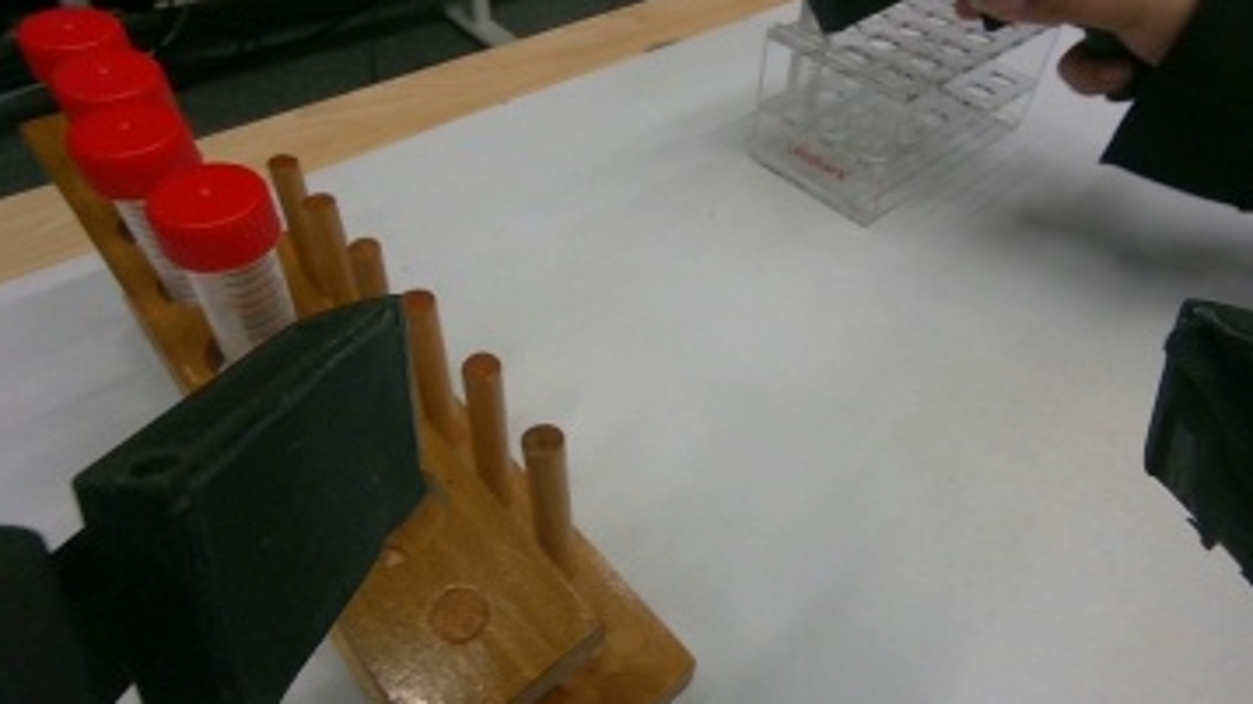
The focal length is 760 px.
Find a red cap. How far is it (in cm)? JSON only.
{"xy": [211, 215], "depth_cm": 13.8}
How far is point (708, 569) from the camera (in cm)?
23.6
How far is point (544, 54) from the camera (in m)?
0.520
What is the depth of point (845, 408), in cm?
28.8
